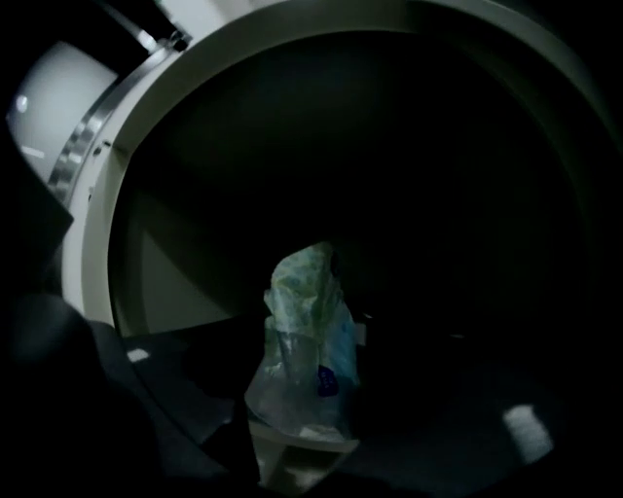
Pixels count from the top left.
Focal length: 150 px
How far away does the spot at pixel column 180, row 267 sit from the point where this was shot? ~15.5 centimeters.
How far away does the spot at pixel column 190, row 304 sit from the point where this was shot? ~16.1 centimeters.
